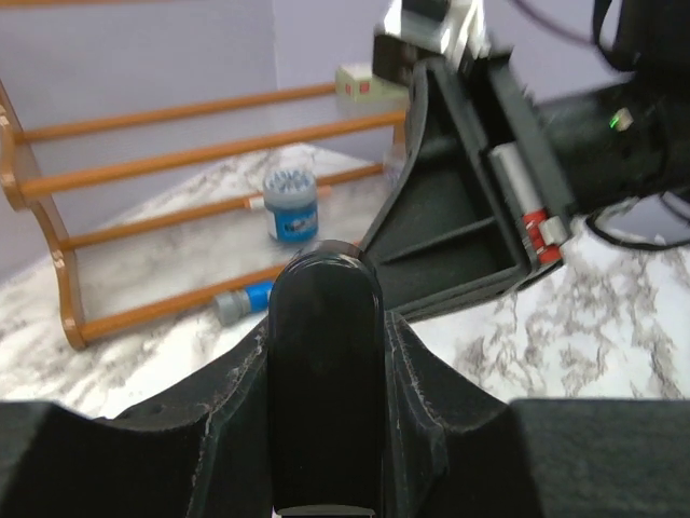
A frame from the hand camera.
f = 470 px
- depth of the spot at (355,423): 10.7 cm
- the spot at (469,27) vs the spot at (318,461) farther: the spot at (469,27)
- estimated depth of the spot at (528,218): 17.1 cm
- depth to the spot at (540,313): 50.7 cm
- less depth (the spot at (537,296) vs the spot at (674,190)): the spot at (674,190)
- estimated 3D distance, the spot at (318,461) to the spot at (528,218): 11.6 cm
